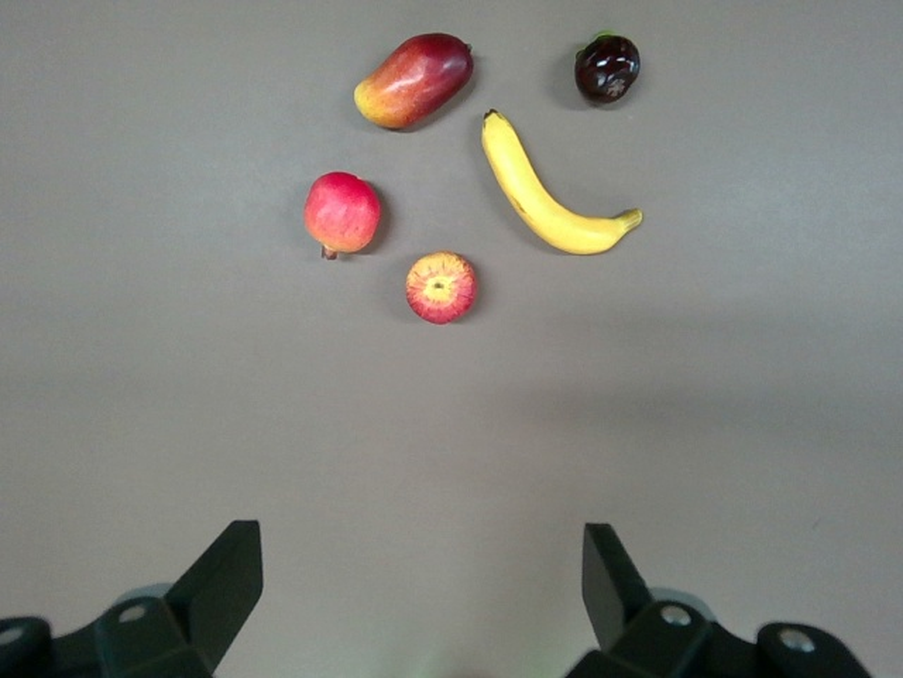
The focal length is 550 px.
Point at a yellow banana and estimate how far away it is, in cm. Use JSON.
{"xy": [543, 205], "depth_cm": 54.9}
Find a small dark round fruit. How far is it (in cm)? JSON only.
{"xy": [607, 68], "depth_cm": 51.0}
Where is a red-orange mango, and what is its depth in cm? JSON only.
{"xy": [412, 79], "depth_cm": 52.2}
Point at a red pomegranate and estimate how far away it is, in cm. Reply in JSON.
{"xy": [342, 212], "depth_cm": 52.9}
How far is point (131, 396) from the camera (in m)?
0.653
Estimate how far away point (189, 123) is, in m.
0.590
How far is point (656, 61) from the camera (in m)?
0.551
